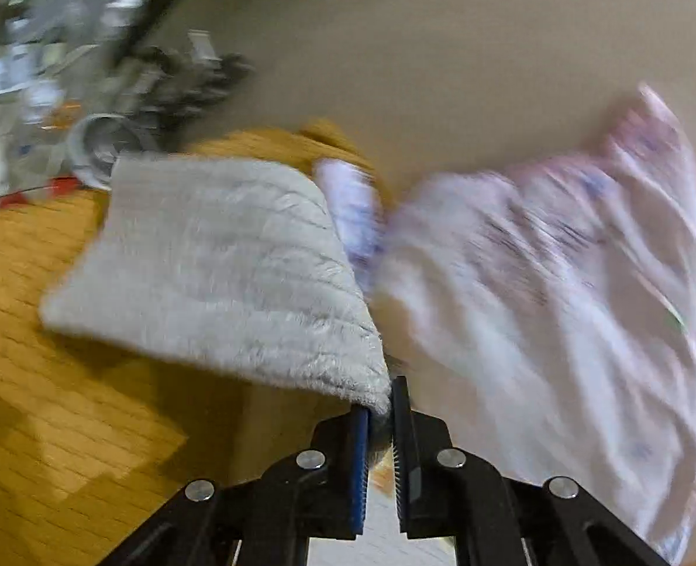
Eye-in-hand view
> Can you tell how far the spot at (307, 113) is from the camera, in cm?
roughly 39.3 cm
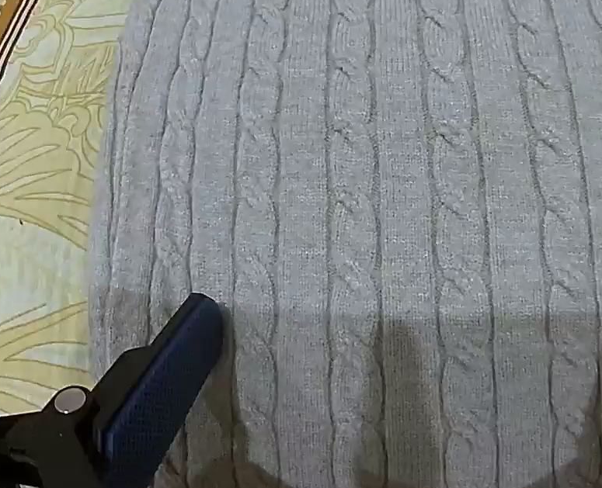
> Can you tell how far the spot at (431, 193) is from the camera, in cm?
roughly 11.1 cm
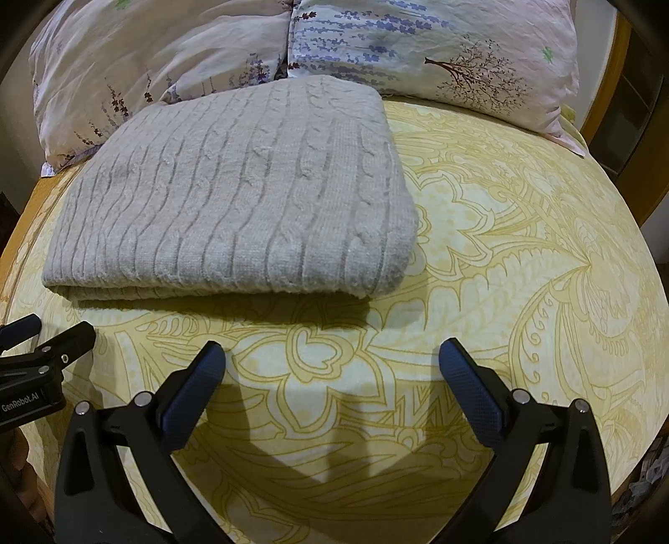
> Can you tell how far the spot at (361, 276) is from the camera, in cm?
roughly 8.2 cm
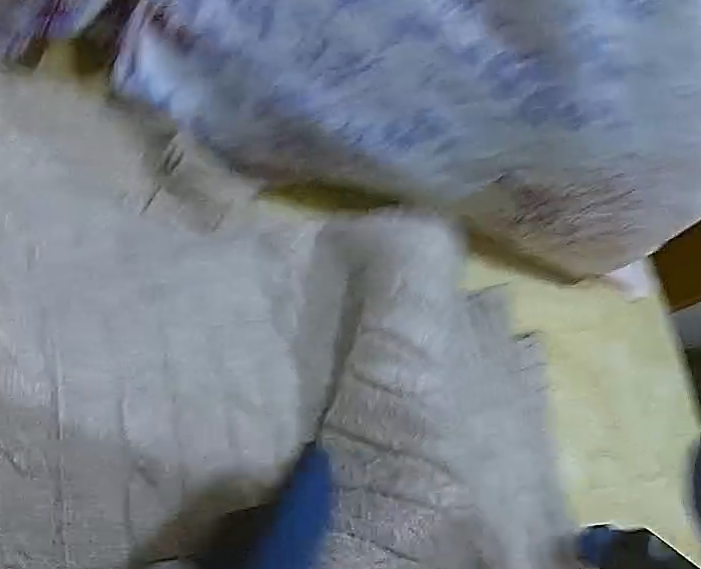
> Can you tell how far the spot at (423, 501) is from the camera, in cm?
roughly 17.5 cm
